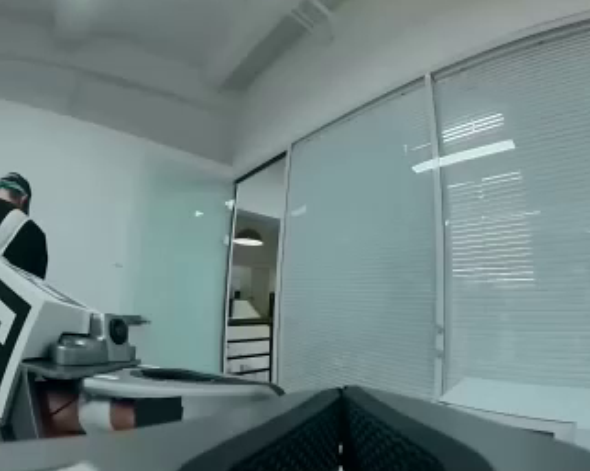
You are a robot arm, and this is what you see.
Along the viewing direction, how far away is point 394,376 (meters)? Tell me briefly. Seen from the camera, point 394,376 lies at a depth of 1.141 m.
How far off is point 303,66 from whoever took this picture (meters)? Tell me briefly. Point 303,66 lies at roughly 2.337 m from the camera.
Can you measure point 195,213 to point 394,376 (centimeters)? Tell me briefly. The distance separating point 195,213 and point 394,376 is roughly 239.5 cm.
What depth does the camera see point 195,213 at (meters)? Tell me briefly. The depth of point 195,213 is 2.811 m.
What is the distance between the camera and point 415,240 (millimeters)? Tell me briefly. The range from the camera to point 415,240 is 1194 mm.
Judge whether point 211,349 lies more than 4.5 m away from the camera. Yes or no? no
